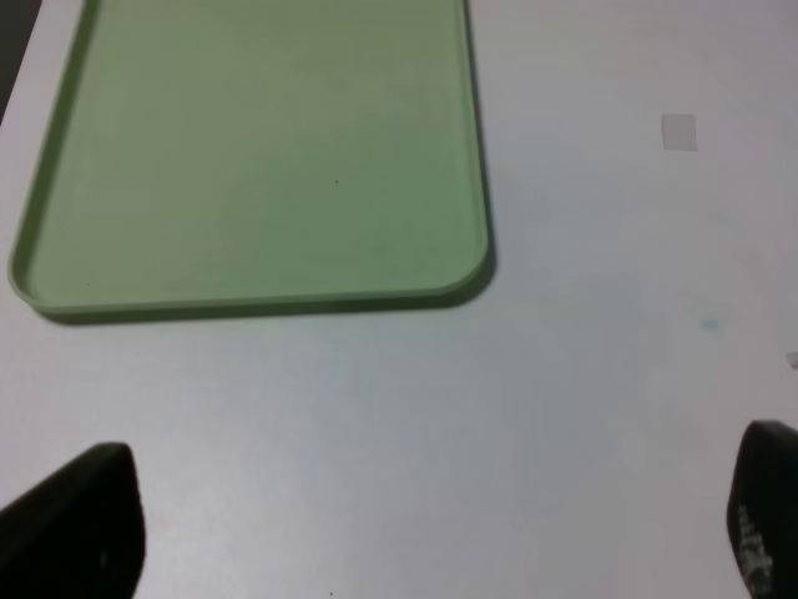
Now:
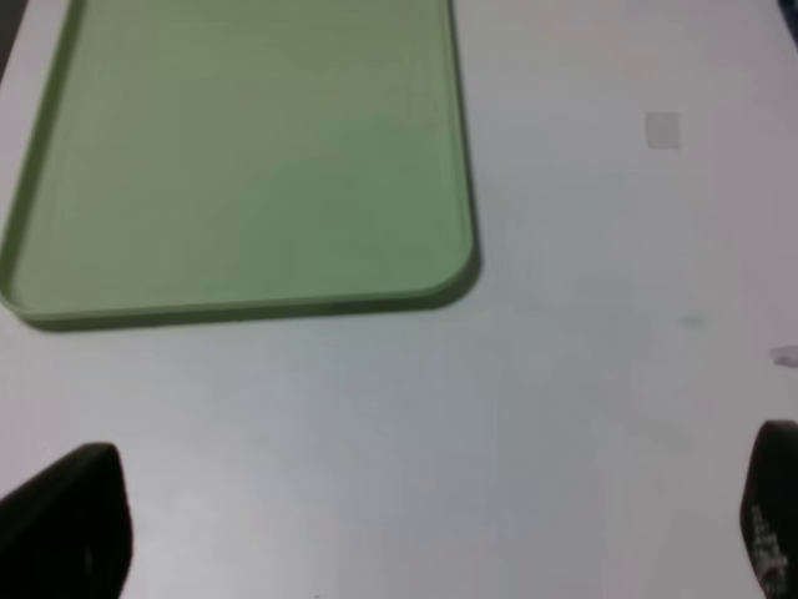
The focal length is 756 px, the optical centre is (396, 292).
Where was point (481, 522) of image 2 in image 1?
[494, 521]
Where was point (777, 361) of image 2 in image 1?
[792, 365]
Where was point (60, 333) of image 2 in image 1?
[74, 327]
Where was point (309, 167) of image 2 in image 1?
[324, 165]
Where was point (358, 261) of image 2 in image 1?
[372, 259]
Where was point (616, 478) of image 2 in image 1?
[630, 480]
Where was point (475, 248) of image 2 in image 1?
[490, 248]
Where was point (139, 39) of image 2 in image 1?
[155, 35]
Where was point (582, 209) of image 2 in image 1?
[597, 210]
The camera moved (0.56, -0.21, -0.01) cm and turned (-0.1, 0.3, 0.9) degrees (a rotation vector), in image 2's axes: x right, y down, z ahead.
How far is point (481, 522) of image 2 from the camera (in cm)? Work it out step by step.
Same point in image 1: (494, 521)
Lens distortion: small
Corrected for the turn = (494, 521) rotated by (0.1, -0.3, -0.9) degrees = (493, 518)
Parallax in x = 493 - 481 = 12 px
Pixels from centre = 493 - 396 = 97 px
Depth = (focal length · move right - pixels from centre · move ahead) / parallax = (756 · 0.56 - 97 · (-0.01)) / 12 = (423.36 - (-0.97)) / 12 = 424.33 / 12 = 35.4 cm
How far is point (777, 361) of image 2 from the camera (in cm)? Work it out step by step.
Same point in image 1: (792, 365)
Lens distortion: small
Corrected for the turn = (792, 365) rotated by (0.1, -0.3, -0.9) degrees = (788, 357)
Parallax in x = 788 - 777 = 11 px
Pixels from centre = 788 - 396 = 392 px
Depth = (focal length · move right - pixels from centre · move ahead) / parallax = (756 · 0.56 - 392 · (-0.01)) / 11 = (423.36 - (-3.92)) / 11 = 427.28 / 11 = 38.8 cm
